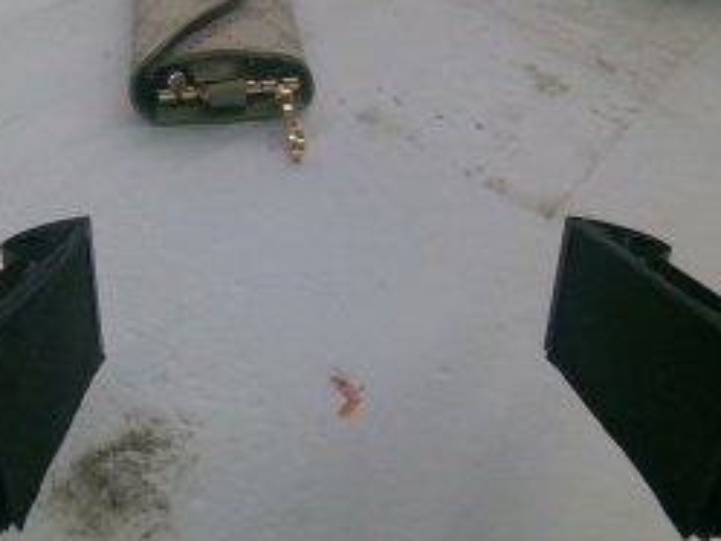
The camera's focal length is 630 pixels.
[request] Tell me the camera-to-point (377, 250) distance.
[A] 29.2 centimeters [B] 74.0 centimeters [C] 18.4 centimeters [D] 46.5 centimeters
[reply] C
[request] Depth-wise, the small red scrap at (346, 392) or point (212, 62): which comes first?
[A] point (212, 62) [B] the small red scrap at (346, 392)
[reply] B
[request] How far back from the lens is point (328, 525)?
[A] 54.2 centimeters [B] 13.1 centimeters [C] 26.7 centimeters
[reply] B
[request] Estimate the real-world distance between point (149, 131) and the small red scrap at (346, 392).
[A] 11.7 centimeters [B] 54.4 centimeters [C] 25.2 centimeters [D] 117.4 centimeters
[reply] A
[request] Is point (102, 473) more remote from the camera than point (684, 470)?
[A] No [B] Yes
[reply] B
